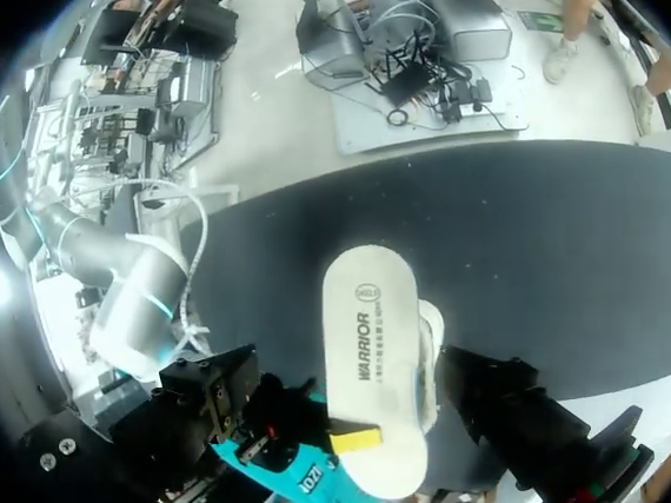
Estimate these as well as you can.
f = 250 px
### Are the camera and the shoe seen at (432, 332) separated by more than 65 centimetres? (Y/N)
N.

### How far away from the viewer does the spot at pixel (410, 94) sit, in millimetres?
About 775 millimetres.

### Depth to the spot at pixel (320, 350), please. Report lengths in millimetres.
About 402 millimetres.

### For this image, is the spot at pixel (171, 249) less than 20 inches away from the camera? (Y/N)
Y.

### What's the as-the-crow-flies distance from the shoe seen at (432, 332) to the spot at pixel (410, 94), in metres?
About 0.869 metres.

